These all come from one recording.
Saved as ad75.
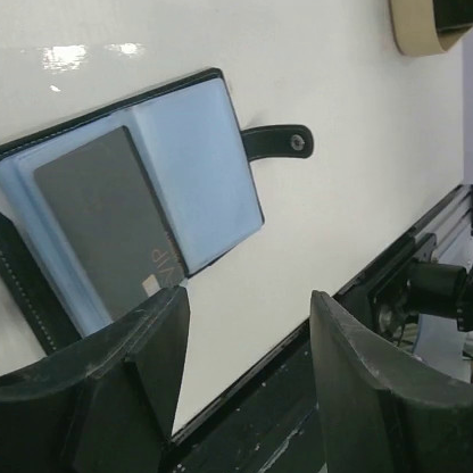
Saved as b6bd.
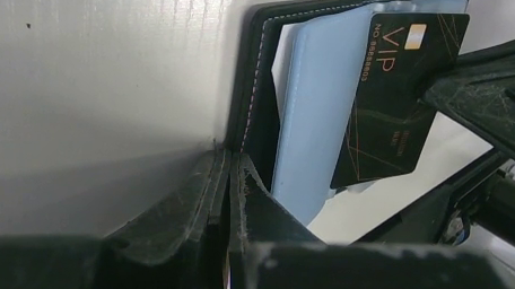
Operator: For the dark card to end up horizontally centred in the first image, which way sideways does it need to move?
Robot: right
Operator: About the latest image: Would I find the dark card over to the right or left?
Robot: right
